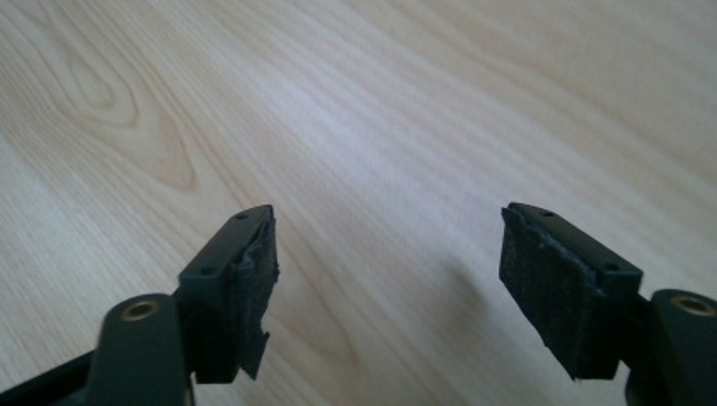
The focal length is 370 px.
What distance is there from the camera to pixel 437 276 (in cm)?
11.9

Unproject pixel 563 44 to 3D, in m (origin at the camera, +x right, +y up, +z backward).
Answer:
(0.088, 0.067, -0.155)

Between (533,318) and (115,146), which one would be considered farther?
(115,146)

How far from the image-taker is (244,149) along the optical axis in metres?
0.14

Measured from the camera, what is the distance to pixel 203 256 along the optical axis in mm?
70

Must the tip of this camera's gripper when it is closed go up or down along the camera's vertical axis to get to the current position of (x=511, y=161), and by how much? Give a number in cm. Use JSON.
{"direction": "up", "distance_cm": 2.2}

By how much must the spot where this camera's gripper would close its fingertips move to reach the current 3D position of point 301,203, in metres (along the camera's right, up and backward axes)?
(-0.028, 0.006, -0.015)

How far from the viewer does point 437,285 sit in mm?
118

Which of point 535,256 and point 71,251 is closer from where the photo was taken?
point 535,256

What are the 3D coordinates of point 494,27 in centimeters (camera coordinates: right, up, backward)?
(5.9, 7.6, -15.8)

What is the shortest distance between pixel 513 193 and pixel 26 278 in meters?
0.16

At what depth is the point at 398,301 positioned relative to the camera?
0.379 ft

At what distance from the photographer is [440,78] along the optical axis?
0.485 ft

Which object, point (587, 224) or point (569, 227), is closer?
point (569, 227)

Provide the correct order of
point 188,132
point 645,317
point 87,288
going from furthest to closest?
point 188,132 > point 87,288 > point 645,317

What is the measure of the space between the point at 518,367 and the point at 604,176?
0.250 ft

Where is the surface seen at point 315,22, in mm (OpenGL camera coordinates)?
(-18, 77, -158)

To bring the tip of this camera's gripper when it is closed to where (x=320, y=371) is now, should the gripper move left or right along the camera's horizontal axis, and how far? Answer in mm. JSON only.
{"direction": "left", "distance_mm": 20}

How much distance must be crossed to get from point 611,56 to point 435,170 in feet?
0.31

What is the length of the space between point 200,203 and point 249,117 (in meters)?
0.04

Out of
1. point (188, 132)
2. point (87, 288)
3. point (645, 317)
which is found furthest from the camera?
point (188, 132)

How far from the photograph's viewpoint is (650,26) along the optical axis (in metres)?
0.16

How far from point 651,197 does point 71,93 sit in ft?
0.72

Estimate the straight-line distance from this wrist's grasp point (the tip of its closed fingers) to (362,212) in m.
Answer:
0.02

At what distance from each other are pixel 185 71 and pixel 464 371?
0.15 metres

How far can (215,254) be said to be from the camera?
0.07 metres

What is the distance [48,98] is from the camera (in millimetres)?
141
